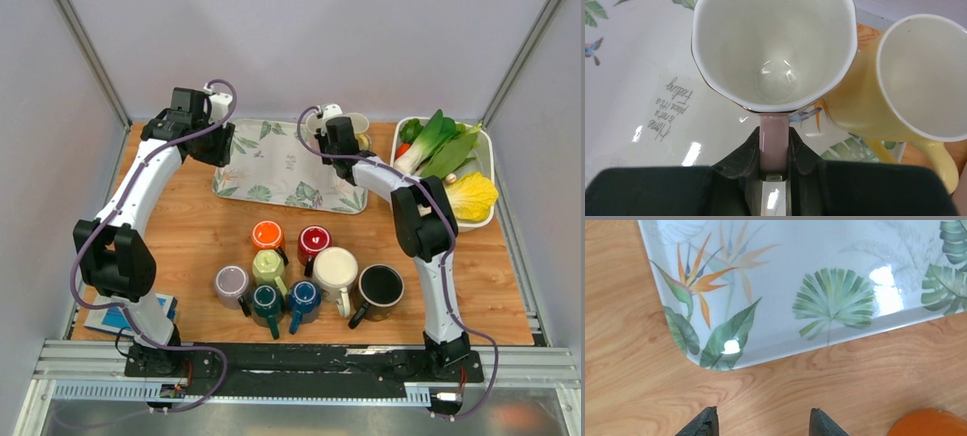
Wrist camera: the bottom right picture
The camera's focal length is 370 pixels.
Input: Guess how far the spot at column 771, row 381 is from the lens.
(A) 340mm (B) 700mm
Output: (A) 340mm
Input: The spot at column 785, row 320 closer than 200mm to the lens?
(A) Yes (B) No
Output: (B) No
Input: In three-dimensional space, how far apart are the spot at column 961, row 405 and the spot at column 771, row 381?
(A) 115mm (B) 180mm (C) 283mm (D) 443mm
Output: (B) 180mm
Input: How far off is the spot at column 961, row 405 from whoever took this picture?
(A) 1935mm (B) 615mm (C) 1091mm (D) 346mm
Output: (D) 346mm
